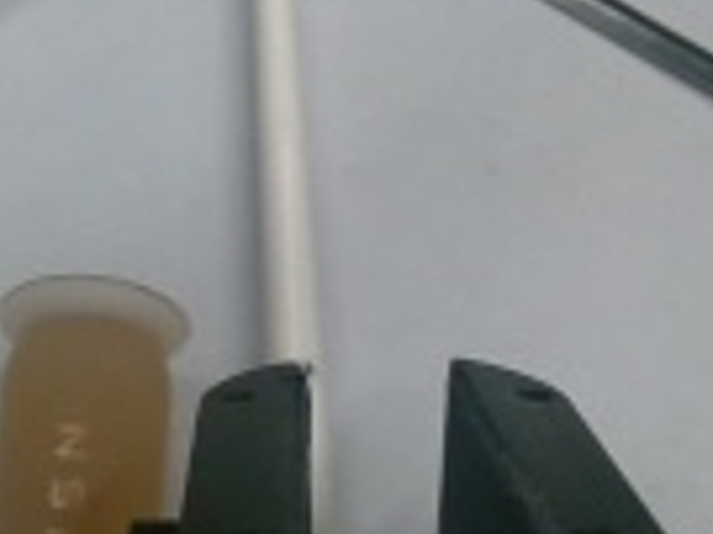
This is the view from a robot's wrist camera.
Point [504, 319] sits 14.7 centimetres from the camera.
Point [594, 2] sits 17.8 centimetres from the camera.
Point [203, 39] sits 16.6 centimetres from the camera.
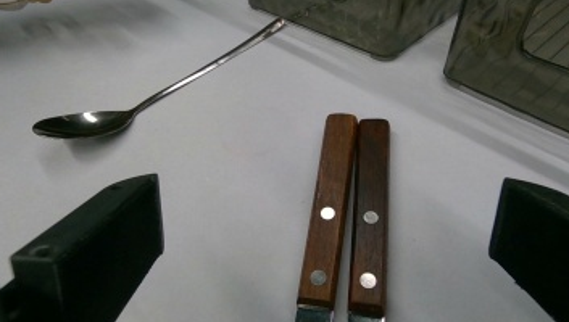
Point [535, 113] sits 17.4 centimetres from the camera.
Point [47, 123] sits 19.8 centimetres from the camera.
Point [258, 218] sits 15.8 centimetres from the camera.
